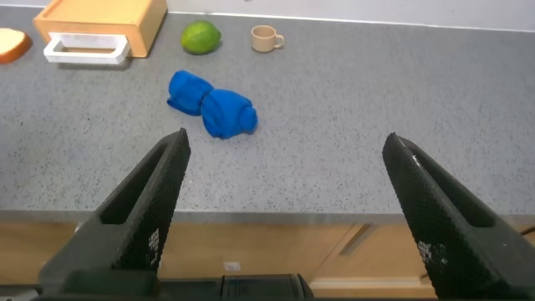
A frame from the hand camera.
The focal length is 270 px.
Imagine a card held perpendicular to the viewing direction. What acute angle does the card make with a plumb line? about 53°
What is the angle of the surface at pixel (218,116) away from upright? about 40°
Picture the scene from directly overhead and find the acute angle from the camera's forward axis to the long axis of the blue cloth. about 59°
